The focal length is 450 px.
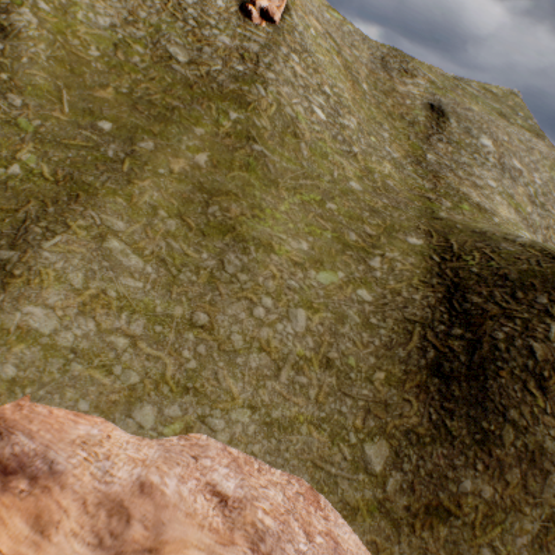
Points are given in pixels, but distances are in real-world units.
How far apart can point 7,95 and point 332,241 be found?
20116mm

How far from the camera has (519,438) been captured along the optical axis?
20.3m

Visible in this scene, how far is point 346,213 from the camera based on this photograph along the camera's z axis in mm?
30776

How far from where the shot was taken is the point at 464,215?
3558 cm

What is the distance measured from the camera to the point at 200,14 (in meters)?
38.5

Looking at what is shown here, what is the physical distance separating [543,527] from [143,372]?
18.8m

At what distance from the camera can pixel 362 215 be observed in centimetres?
3146

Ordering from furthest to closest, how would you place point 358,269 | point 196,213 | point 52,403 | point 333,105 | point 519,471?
point 333,105 > point 358,269 > point 196,213 > point 519,471 > point 52,403

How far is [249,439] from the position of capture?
61.7ft

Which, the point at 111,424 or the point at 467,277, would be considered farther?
the point at 467,277

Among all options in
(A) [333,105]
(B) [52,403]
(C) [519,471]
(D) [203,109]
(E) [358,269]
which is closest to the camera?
(B) [52,403]

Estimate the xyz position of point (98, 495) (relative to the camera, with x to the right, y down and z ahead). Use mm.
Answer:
(-5888, 7258, 15118)

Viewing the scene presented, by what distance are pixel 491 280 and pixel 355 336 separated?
9.41 meters

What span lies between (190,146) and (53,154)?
7754 mm

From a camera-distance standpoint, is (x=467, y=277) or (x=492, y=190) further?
(x=492, y=190)

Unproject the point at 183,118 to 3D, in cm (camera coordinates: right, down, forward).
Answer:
(-608, -1051, 3027)

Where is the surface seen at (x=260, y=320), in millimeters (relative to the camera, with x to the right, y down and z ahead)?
(-766, 2187, 22445)

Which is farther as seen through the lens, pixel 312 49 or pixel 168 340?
pixel 312 49

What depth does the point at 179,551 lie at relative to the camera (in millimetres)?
14475

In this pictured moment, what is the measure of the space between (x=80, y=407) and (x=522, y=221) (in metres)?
43.2

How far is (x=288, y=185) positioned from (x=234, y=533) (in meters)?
21.2

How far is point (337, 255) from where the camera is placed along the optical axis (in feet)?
89.5

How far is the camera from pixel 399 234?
100 feet
